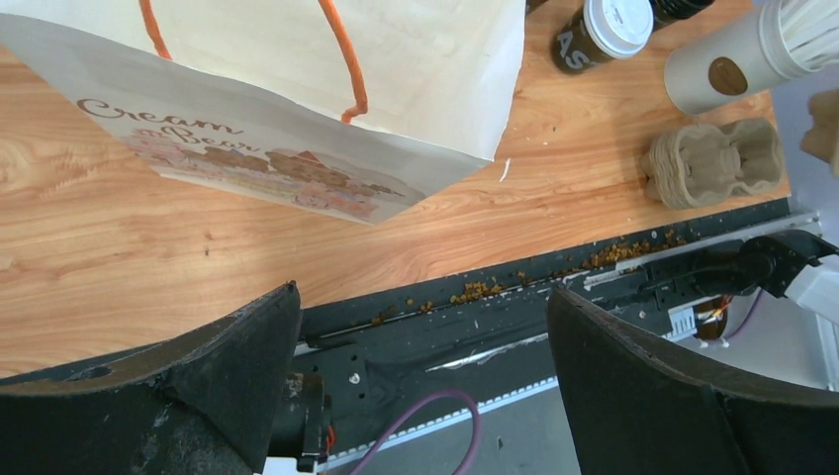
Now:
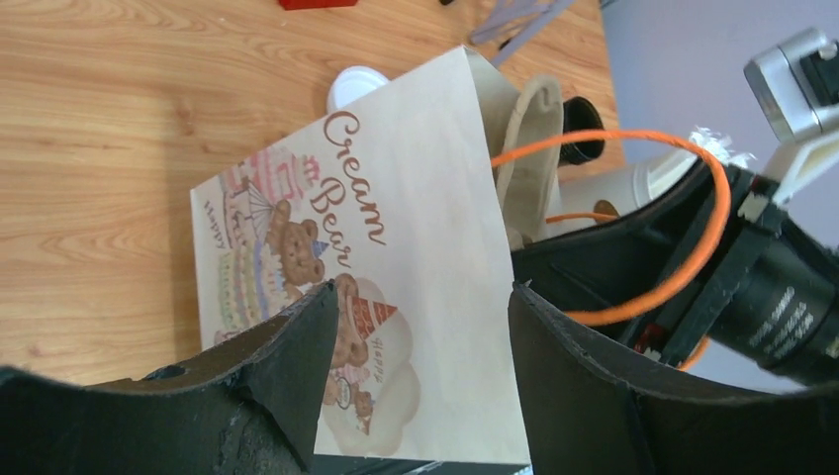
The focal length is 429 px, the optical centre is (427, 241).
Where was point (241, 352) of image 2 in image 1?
on the gripper
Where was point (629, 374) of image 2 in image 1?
on the gripper
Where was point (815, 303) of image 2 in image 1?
out of view
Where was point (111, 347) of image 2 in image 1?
[258, 232]
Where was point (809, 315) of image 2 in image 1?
out of view
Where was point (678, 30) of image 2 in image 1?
out of view
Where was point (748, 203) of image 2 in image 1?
out of view
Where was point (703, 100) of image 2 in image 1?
out of view
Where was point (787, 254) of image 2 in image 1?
out of view
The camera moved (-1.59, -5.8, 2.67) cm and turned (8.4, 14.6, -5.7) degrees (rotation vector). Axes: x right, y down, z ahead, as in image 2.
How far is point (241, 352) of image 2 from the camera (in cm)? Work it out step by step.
Match in image 1: it moves with the camera, so can't triangulate
Estimated depth ≈ 8.5 cm
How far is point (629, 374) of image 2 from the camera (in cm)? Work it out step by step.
Match in image 1: it moves with the camera, so can't triangulate
Estimated depth ≈ 7.5 cm
